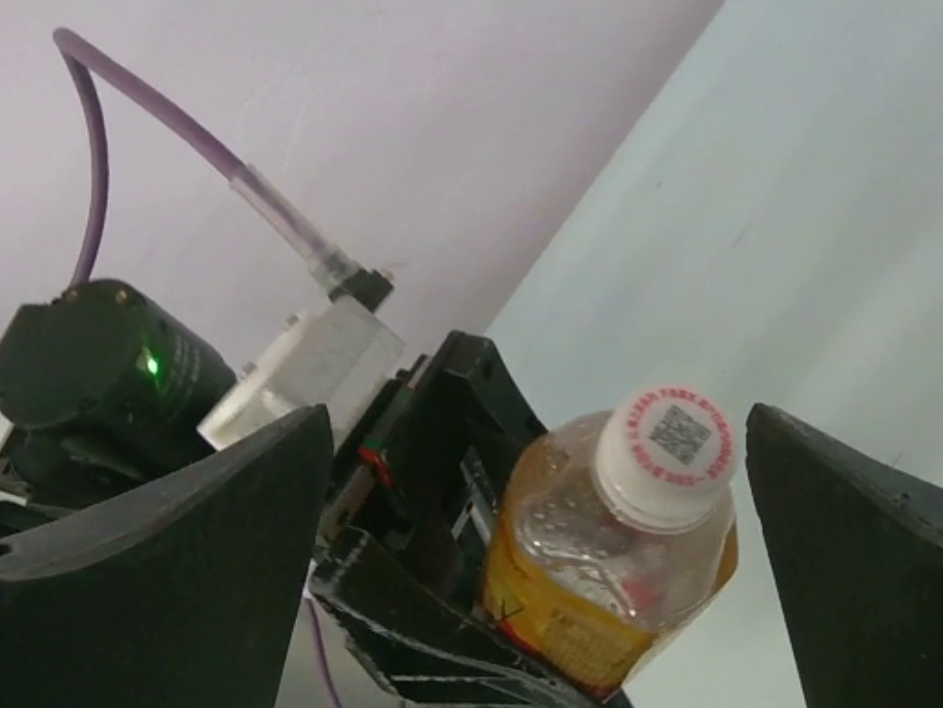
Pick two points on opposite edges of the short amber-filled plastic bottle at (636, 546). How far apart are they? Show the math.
Actual size ≈ 6.0 cm
Edges: (533, 443), (700, 610)
Size in the image = √((700 - 533)² + (610 - 443)²) = 236 px
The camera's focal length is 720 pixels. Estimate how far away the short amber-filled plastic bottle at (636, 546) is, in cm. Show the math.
Depth = focal length · actual size / size in the image = 720 · 6.0 / 236 = 18.3 cm
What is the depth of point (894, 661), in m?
0.087
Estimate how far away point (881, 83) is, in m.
0.562
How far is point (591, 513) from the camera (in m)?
0.174
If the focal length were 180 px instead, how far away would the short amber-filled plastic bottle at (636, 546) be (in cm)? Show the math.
Depth = focal length · actual size / size in the image = 180 · 6.0 / 236 = 4.6 cm
